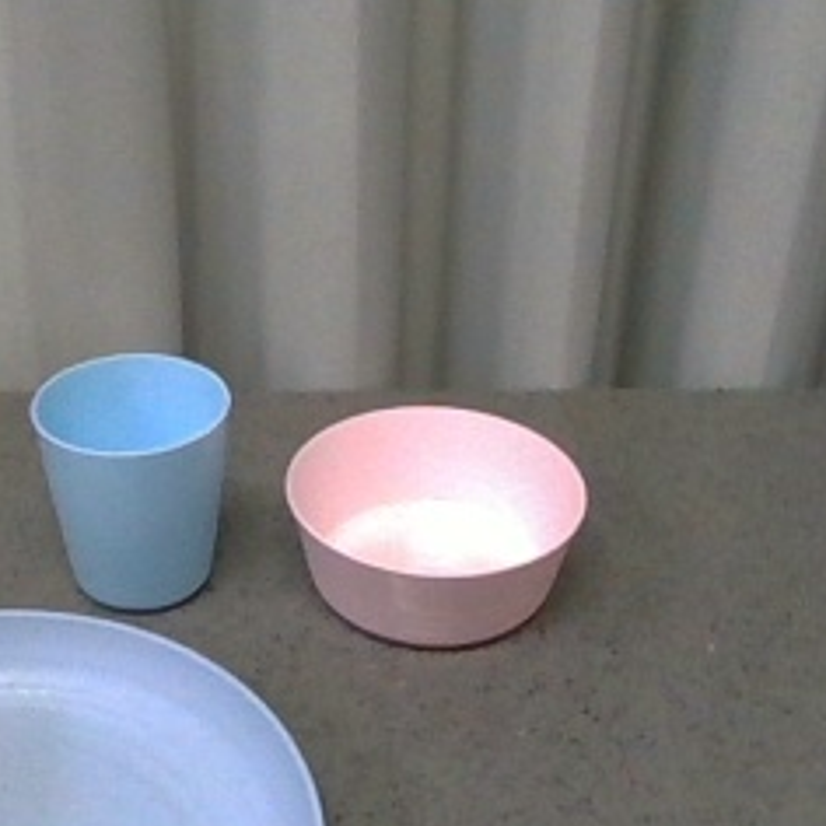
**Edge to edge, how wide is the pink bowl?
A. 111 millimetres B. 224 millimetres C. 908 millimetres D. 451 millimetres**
A. 111 millimetres

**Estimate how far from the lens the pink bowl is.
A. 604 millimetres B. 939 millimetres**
A. 604 millimetres

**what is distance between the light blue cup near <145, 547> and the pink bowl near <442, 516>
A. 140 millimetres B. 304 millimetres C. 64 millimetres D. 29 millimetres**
A. 140 millimetres

